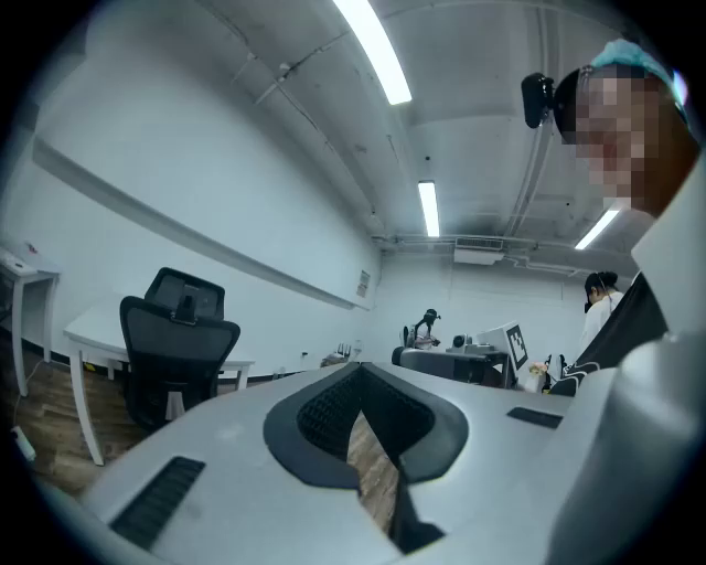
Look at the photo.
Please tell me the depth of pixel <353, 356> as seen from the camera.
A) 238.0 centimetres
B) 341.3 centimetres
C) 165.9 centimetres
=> B
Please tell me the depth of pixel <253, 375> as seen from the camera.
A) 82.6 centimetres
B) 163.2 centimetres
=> B
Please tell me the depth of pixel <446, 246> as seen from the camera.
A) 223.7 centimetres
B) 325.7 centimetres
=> B
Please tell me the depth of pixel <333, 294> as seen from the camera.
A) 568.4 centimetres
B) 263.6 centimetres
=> B
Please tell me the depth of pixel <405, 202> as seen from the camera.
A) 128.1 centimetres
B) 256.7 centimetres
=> B
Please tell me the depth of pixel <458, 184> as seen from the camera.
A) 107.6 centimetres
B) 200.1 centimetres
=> B
